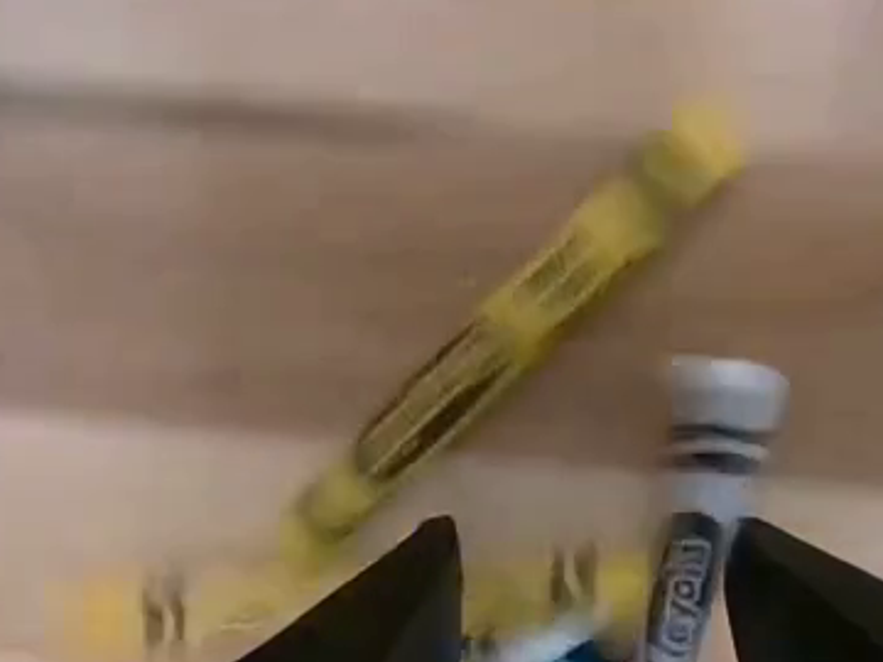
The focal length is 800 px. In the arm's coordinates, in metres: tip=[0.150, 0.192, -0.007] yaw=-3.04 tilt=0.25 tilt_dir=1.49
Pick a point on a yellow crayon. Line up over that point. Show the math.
Yellow crayon: at (511, 322)
Spot straight below the gripper: (606, 521)
Error right in the image ≈ -0.013 m
Error up in the image ≈ 0.033 m
Image right, in the arm's axes = (cos(yaw), sin(yaw)) = (cos(-3.04), sin(-3.04)) = (-0.995, -0.101)
Image up, in the arm's axes = (-sin(yaw), cos(yaw)) = (0.101, -0.995)
Move = error right × image right + error up × image up = -0.013 × (-0.995, -0.101) + 0.033 × (0.101, -0.995) = (0.016, -0.032) m
Target = tip + move = (0.150, 0.192) + (0.016, -0.032) = (0.166, 0.160) m
Length of the move = √(0.016² + (-0.032)²) = 0.036 m
Lined up already (within 0.02 m)? 0.036 ≥ 0.02, so no
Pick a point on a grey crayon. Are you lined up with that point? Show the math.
Grey crayon: at (685, 574)
Spot straight below the gripper: (606, 521)
Error right in the image ≈ 0.012 m
Error up in the image ≈ -0.005 m
Image right, in the arm's axes = (cos(yaw), sin(yaw)) = (cos(-3.04), sin(-3.04)) = (-0.995, -0.101)
Image up, in the arm's axes = (-sin(yaw), cos(yaw)) = (0.101, -0.995)
Move = error right × image right + error up × image up = 0.012 × (-0.995, -0.101) + (-0.005) × (0.101, -0.995) = (-0.012, 0.004) m
Target = tip + move = (0.150, 0.192) + (-0.012, 0.004) = (0.138, 0.196) m
Length of the move = √((-0.012)² + 0.004²) = 0.013 m
Lined up (within 0.02 m)? 0.013 < 0.02, so yes
